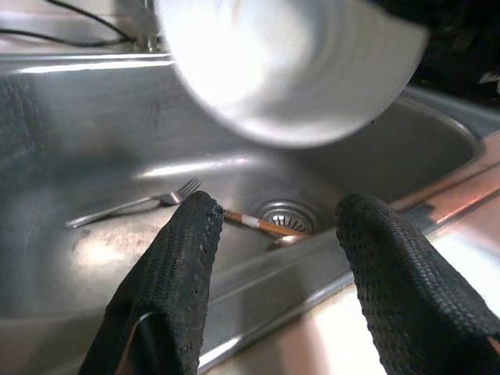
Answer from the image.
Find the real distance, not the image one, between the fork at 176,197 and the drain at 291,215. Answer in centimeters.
Around 17.7 cm.
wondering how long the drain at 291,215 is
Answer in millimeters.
Around 85 mm.
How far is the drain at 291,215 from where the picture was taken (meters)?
Around 0.489 m.
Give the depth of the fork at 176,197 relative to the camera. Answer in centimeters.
Around 47.1 cm.
